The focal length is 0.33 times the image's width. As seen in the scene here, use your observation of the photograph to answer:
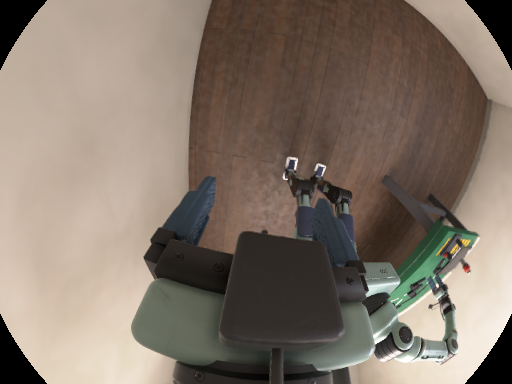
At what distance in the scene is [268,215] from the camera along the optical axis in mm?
1324

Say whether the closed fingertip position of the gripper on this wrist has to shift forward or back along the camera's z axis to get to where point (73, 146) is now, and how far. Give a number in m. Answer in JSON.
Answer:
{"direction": "forward", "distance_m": 0.092}

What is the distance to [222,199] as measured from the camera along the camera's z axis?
4.201ft

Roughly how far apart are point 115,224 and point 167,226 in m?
0.630

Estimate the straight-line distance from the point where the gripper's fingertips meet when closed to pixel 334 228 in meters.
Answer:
0.068

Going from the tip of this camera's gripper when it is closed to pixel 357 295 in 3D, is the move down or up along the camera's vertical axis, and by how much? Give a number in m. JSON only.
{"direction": "down", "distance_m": 0.040}

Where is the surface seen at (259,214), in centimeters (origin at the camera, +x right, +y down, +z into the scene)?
(2.7, 17.6, 132.5)

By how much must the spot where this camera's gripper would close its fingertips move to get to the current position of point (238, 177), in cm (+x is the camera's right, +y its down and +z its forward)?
(-13.0, -10.8, 101.8)

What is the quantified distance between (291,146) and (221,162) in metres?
0.474

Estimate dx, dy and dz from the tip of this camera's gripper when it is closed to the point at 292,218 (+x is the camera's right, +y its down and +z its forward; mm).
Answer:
(280, 203, 1164)

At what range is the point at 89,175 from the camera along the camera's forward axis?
0.333 m

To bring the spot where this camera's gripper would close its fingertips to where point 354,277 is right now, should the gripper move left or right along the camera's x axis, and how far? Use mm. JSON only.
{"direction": "right", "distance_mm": 39}

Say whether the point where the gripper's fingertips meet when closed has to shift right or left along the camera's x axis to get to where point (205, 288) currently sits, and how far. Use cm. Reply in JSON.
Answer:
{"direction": "left", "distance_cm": 2.8}

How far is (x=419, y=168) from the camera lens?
0.980 m

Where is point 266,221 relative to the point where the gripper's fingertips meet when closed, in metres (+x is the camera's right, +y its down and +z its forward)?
(0.075, 0.229, 1.198)

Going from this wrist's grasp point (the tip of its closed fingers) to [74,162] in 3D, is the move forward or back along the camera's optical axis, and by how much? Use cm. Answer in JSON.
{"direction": "forward", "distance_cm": 10.7}

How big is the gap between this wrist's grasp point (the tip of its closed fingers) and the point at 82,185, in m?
0.530

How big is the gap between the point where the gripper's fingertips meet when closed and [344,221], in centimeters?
58.3

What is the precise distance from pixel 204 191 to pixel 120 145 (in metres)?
0.566

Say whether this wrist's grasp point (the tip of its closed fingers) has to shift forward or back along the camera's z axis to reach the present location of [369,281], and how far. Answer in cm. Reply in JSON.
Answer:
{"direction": "forward", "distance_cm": 18.4}
